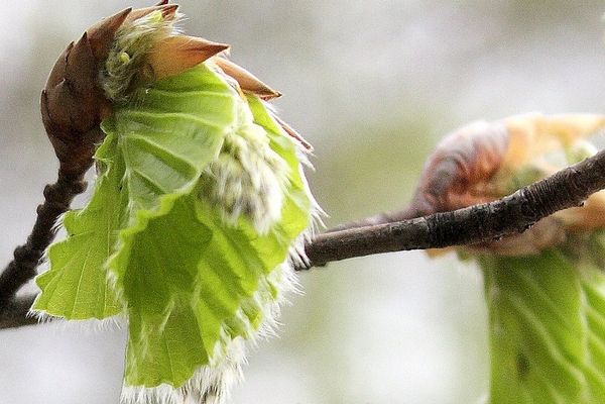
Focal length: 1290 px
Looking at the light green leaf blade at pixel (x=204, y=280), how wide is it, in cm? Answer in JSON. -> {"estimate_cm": 1.4}
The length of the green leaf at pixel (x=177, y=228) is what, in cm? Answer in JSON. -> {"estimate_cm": 3.0}
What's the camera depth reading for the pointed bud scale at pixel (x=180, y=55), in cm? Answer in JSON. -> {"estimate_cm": 12.0}
